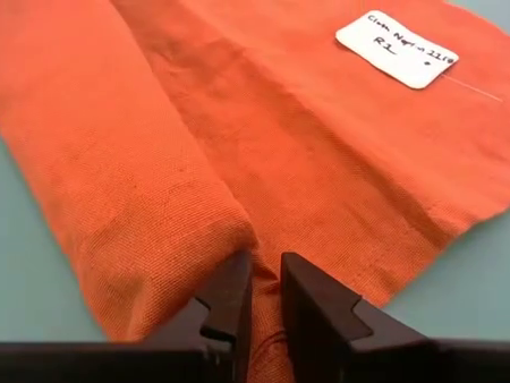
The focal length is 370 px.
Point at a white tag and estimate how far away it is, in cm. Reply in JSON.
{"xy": [414, 60], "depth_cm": 16.7}
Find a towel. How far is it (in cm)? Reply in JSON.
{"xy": [210, 136], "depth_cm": 14.7}
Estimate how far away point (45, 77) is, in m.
0.158
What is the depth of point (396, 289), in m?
0.116
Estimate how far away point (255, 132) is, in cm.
14.7
